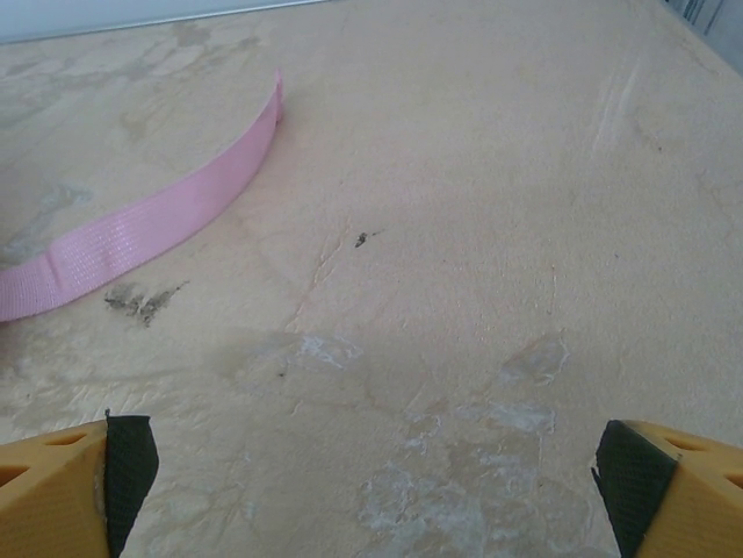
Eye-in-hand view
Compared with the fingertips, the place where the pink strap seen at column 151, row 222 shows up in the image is higher.
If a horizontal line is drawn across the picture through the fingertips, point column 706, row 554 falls below it.
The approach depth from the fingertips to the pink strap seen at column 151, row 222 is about 13cm.
